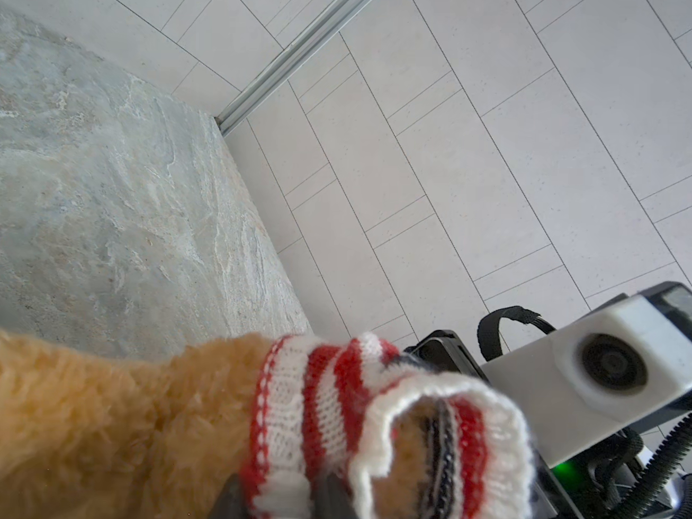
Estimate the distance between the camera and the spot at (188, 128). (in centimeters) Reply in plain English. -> The camera sees the spot at (188, 128) at a depth of 64.1 cm.
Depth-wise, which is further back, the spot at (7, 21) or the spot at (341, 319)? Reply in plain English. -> Between the spot at (7, 21) and the spot at (341, 319), the one lying at greater depth is the spot at (341, 319).
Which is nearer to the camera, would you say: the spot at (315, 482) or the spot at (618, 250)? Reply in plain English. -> Depth-wise, of the spot at (315, 482) and the spot at (618, 250), the nearer is the spot at (315, 482).
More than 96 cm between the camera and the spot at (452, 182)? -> Nope.
